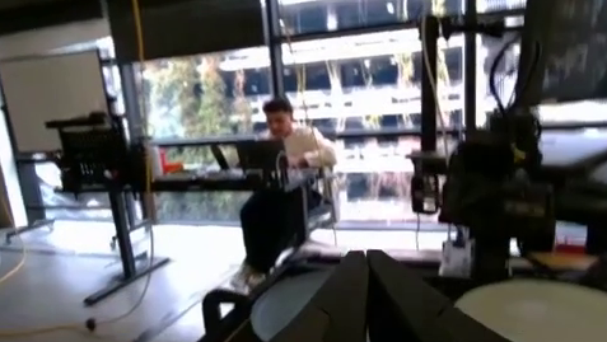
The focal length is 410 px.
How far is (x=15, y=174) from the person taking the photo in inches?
159.45

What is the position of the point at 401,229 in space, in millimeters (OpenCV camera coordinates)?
(740, 442, 3052)

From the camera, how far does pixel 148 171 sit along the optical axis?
2300mm

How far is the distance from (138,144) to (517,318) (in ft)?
7.05

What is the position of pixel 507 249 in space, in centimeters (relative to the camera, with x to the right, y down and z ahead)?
(32.6, 12.6, 63.5)

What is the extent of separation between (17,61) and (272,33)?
95.98 inches

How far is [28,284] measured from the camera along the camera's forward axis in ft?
9.81

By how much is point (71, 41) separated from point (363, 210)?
2879mm

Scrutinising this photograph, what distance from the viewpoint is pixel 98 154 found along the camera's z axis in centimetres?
229.7

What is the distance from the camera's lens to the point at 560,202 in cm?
89.8

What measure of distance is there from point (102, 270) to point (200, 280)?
0.88 m

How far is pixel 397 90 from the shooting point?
296.0 centimetres

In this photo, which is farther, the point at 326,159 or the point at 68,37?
the point at 68,37

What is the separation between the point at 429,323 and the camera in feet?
0.21

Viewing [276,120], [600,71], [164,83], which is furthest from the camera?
[164,83]

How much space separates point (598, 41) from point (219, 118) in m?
2.78

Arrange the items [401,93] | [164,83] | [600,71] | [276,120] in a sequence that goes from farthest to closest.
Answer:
[164,83], [401,93], [276,120], [600,71]

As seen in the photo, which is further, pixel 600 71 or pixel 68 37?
pixel 68 37

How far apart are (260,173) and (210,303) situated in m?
1.53

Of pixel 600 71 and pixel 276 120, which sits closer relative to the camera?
pixel 600 71

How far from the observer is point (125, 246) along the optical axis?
116.29 inches

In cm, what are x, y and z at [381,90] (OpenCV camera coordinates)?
(56.5, -57.7, 299.6)

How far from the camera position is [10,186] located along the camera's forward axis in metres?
4.01
